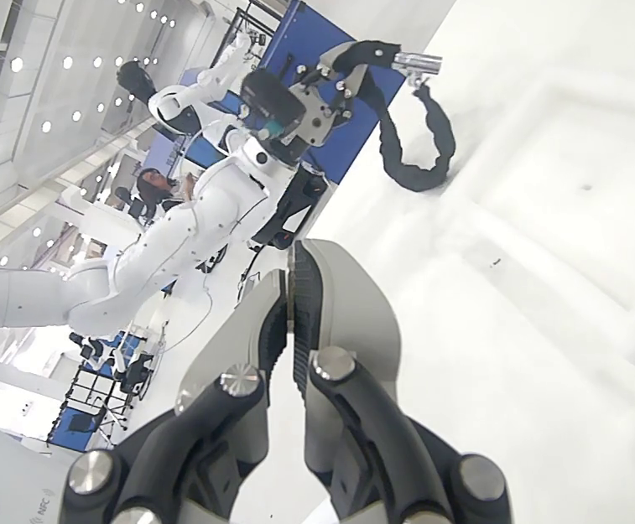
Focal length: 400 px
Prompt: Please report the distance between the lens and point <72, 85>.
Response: 554.9 centimeters.

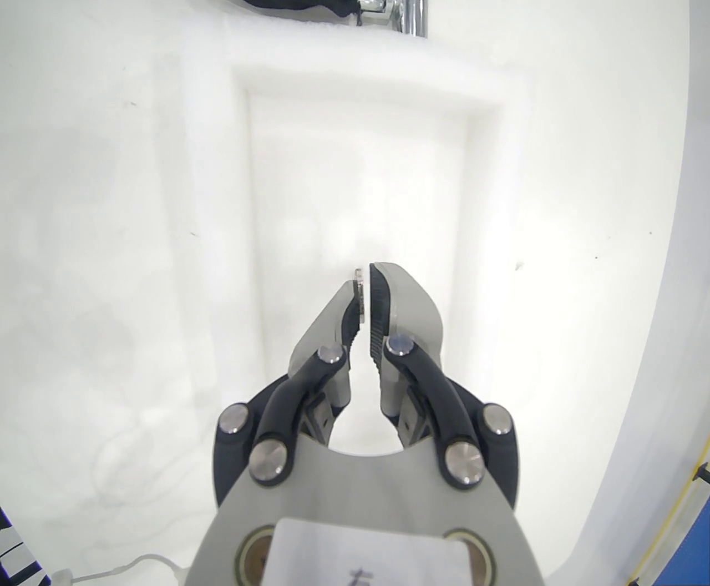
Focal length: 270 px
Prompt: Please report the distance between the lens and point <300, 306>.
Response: 16.6 centimeters.

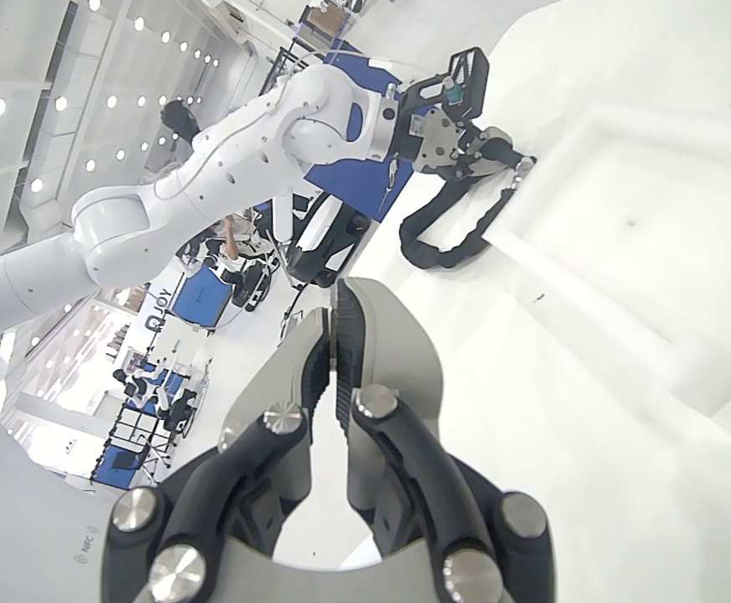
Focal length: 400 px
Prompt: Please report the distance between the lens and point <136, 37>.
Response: 509.9 centimeters.

